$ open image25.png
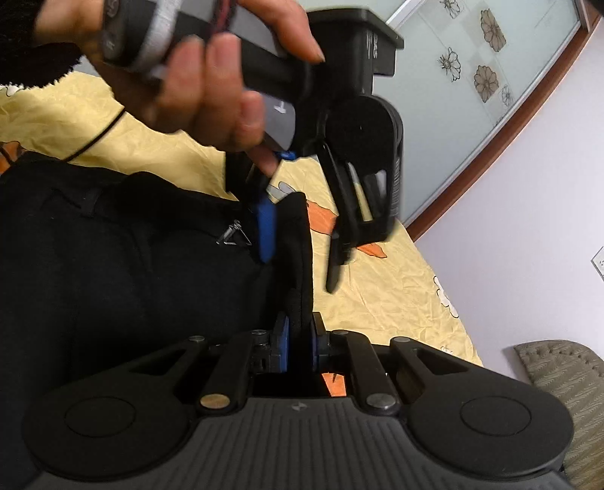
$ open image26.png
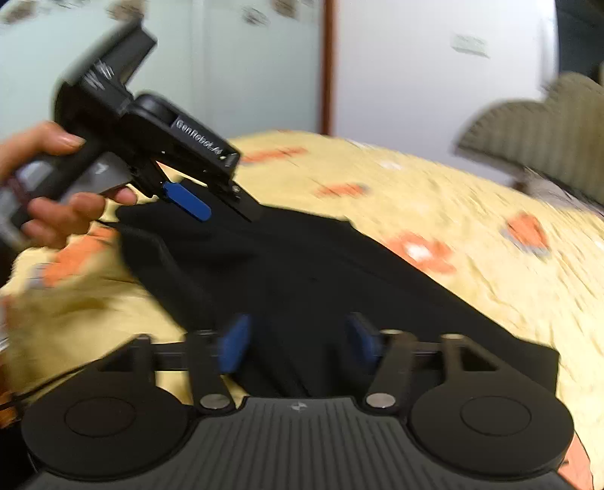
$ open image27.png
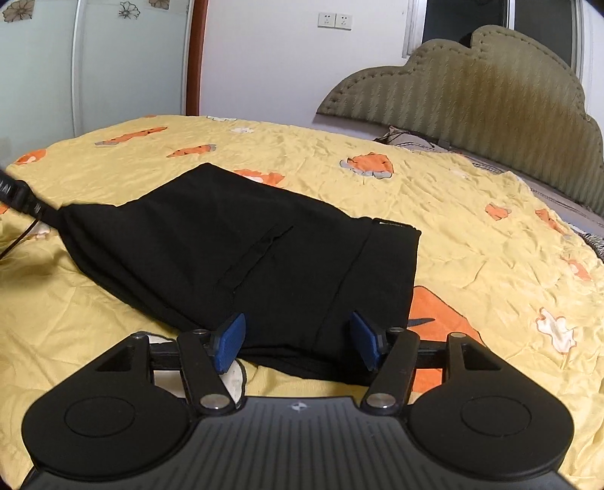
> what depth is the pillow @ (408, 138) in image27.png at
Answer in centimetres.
roughly 104.3 centimeters
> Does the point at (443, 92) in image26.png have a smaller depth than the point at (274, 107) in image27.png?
yes
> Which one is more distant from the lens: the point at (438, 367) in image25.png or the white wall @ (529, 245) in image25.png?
the white wall @ (529, 245) in image25.png
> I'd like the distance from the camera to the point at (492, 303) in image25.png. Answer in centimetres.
roughly 96.2 centimeters
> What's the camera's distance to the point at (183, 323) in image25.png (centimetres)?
roughly 16.5 centimeters
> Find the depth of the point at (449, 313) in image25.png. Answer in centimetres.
roughly 48.0 centimeters
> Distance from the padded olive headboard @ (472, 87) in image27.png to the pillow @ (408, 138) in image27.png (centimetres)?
roughly 48.9 centimeters
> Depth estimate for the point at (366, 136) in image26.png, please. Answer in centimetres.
roughly 135.3 centimeters
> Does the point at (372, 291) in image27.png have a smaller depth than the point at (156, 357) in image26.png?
no
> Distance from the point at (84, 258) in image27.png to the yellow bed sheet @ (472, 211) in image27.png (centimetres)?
roughly 49.1 centimeters
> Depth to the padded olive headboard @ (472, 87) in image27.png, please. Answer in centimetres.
roughly 98.5 centimeters
